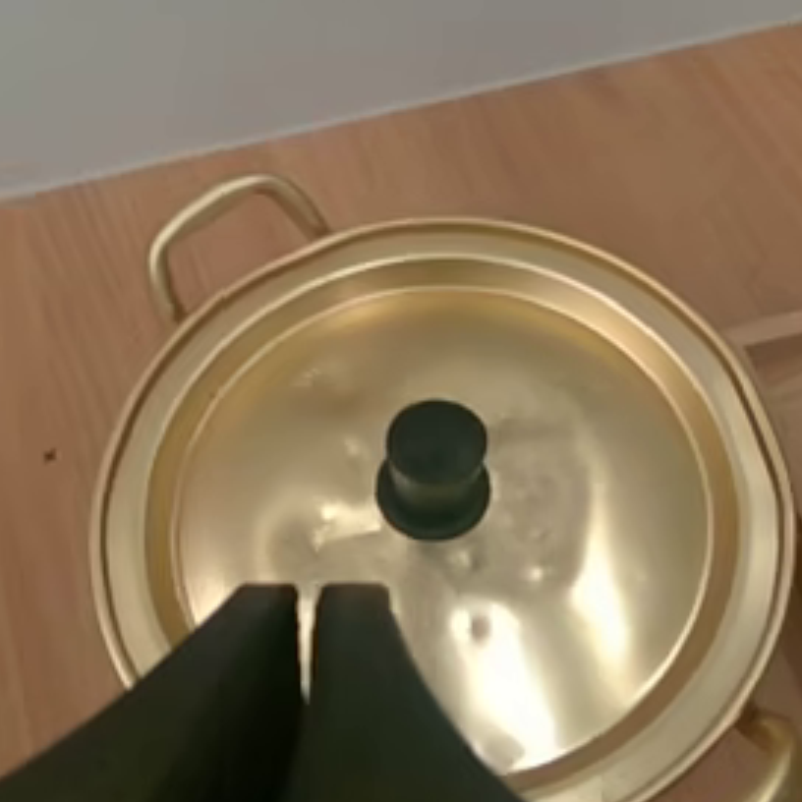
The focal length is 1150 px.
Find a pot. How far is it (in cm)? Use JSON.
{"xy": [446, 620], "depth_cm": 26.3}
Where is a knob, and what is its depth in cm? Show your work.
Position in the image: (434, 467)
Edges: (433, 402), (433, 541)
Apparent size = 541 − 402 = 139 px
Real size ≈ 3.4 cm
Distance = focal length × real size ÷ apparent size = 1150 × 3.4 ÷ 139 = 28.1 cm
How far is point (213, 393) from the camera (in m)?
0.302
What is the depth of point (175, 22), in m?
0.393
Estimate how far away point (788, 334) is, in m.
0.365
